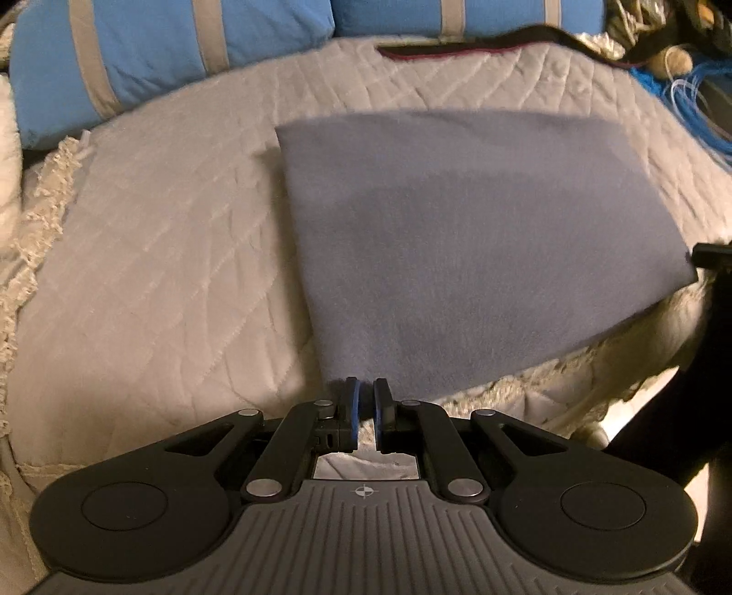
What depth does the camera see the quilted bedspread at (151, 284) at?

22.8 cm.

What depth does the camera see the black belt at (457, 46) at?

40.6 cm.

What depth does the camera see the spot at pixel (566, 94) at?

34.8 cm.

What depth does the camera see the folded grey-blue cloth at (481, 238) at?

18.6 cm.

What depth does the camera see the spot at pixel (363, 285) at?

18.1 cm.

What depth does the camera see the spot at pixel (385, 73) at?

36.8 cm.

